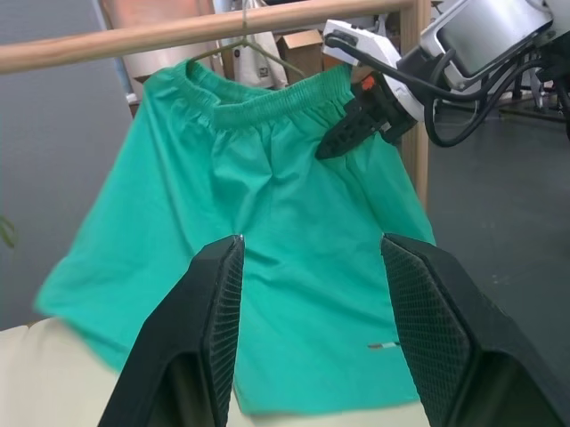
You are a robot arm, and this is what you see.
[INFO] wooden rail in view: YES
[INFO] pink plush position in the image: pink plush not found
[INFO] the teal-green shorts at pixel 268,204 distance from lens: 0.39m
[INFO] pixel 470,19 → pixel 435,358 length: 0.27m
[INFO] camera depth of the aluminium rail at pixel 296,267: not in the image
